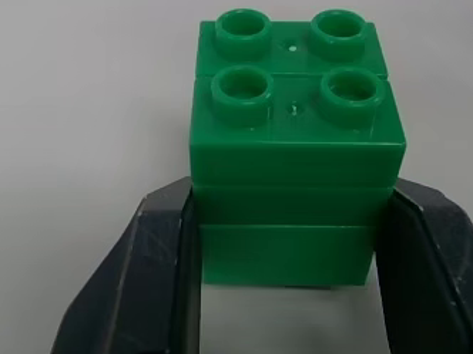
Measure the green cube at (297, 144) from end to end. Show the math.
True size ~ 4.7 cm
Edge pixels: (295, 286), (299, 21)
Apparent size = sqrt((299 - 295)**2 + (286 - 21)**2) = 265 px
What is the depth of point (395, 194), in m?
0.091
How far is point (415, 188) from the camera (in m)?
0.092
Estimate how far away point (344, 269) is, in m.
0.101
